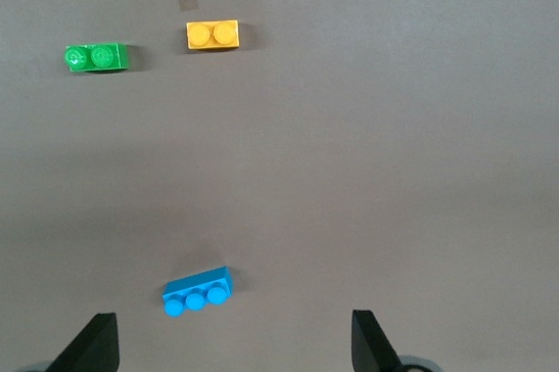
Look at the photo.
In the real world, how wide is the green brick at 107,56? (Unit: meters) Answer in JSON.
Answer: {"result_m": 0.03}
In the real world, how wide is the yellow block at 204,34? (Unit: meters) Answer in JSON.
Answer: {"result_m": 0.03}
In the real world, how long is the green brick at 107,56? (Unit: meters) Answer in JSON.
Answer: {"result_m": 0.07}
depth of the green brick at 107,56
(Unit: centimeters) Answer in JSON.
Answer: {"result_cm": 48}
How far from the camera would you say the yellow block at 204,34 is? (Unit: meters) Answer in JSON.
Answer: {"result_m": 0.47}
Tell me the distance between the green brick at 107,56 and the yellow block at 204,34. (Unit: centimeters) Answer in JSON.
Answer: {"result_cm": 12}
